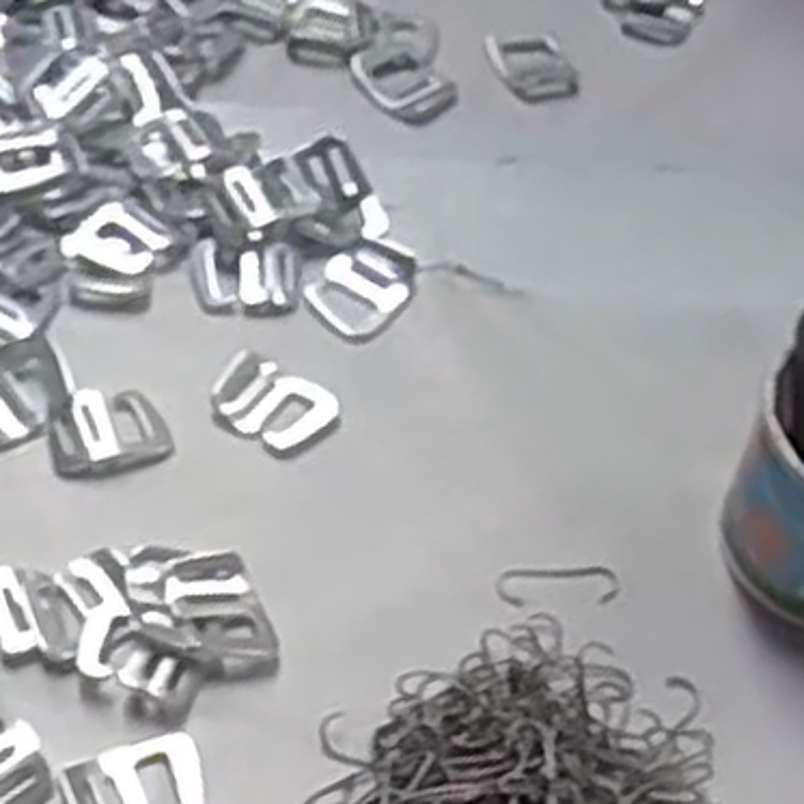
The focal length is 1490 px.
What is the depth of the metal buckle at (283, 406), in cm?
57.9
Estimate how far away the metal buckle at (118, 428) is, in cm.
56.6
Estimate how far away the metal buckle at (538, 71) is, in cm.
69.3
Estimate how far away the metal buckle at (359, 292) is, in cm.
61.1
